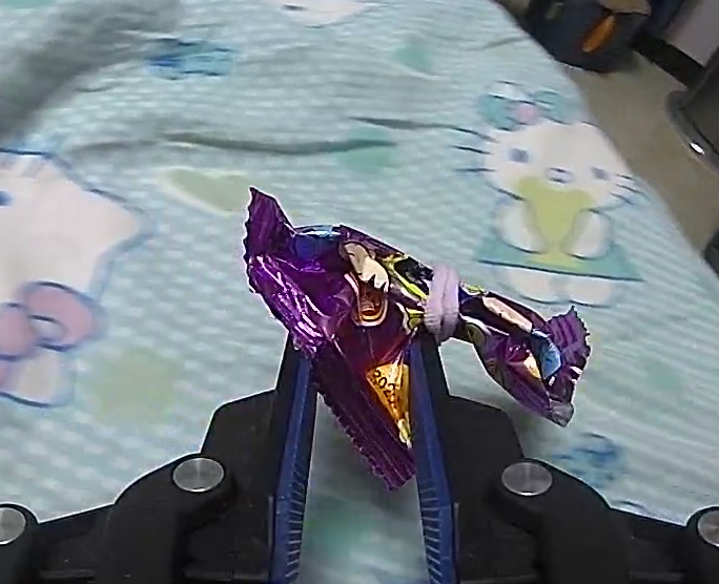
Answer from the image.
crumpled purple foil wrapper pixel: (368, 313)
